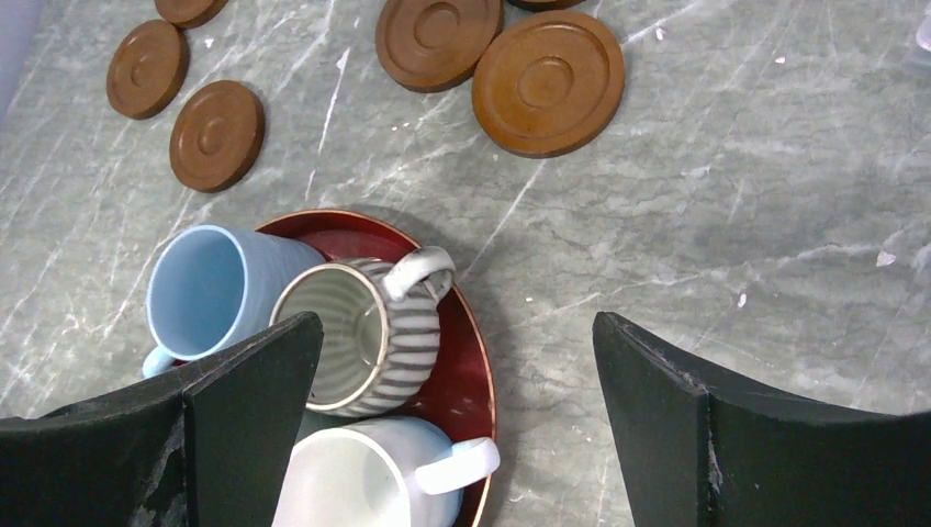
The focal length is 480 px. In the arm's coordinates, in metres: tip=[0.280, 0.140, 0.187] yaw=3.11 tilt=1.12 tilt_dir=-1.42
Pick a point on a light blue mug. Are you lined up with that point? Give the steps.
Light blue mug: at (224, 271)
Spot straight below the gripper: (564, 344)
Gap right in the picture ~ -0.236 m
Gap up in the picture ~ 0.055 m
Picture right, in the arm's axes = (cos(yaw), sin(yaw)) = (cos(3.11), sin(3.11)) = (-1.000, 0.032)
Picture up, in the arm's axes = (-sin(yaw), cos(yaw)) = (-0.032, -1.000)
Move = gap right * picture right + gap up * picture up = -0.236 * (-1.000, 0.032) + 0.055 * (-0.032, -1.000) = (0.234, -0.063) m
Goal = tip + move = (0.280, 0.140) + (0.234, -0.063) = (0.514, 0.077) m
Length of the move = sqrt(0.234**2 + (-0.063)**2) = 0.242 m
Lined up (within 0.02 m)? 0.242 >= 0.02, so no
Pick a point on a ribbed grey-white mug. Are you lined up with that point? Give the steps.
Ribbed grey-white mug: at (367, 339)
Spot straight below the gripper: (564, 344)
Gap right in the picture ~ -0.135 m
Gap up in the picture ~ 0.005 m
Picture right, in the arm's axes = (cos(yaw), sin(yaw)) = (cos(3.11), sin(3.11)) = (-1.000, 0.032)
Picture up, in the arm's axes = (-sin(yaw), cos(yaw)) = (-0.032, -1.000)
Move = gap right * picture right + gap up * picture up = -0.135 * (-1.000, 0.032) + 0.005 * (-0.032, -1.000) = (0.135, -0.009) m
Goal = tip + move = (0.280, 0.140) + (0.135, -0.009) = (0.415, 0.131) m
Length of the move = sqrt(0.135**2 + (-0.009)**2) = 0.135 m
Lined up (within 0.02 m)? 0.135 >= 0.02, so no
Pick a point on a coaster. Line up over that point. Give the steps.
Coaster: at (548, 85)
Spot straight below the gripper: (564, 344)
Gap right in the picture ~ -0.001 m
Gap up in the picture ~ 0.183 m
Picture right, in the arm's axes = (cos(yaw), sin(yaw)) = (cos(3.11), sin(3.11)) = (-1.000, 0.032)
Picture up, in the arm's axes = (-sin(yaw), cos(yaw)) = (-0.032, -1.000)
Move = gap right * picture right + gap up * picture up = -0.001 * (-1.000, 0.032) + 0.183 * (-0.032, -1.000) = (-0.005, -0.183) m
Goal = tip + move = (0.280, 0.140) + (-0.005, -0.183) = (0.275, -0.043) m
Length of the move = sqrt((-0.005)**2 + (-0.183)**2) = 0.183 m
Already lined up (within 0.02 m)? 0.183 >= 0.02, so no
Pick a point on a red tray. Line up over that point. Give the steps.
Red tray: at (453, 401)
Spot straight below the gripper: (564, 344)
Gap right in the picture ~ -0.076 m
Gap up in the picture ~ -0.036 m
Picture right, in the arm's axes = (cos(yaw), sin(yaw)) = (cos(3.11), sin(3.11)) = (-1.000, 0.032)
Picture up, in the arm's axes = (-sin(yaw), cos(yaw)) = (-0.032, -1.000)
Move = gap right * picture right + gap up * picture up = -0.076 * (-1.000, 0.032) + (-0.036) * (-0.032, -1.000) = (0.077, 0.034) m
Goal = tip + move = (0.280, 0.140) + (0.077, 0.034) = (0.357, 0.174) m
Length of the move = sqrt(0.077**2 + 0.034**2) = 0.084 m
Already lined up (within 0.02 m)? 0.084 >= 0.02, so no
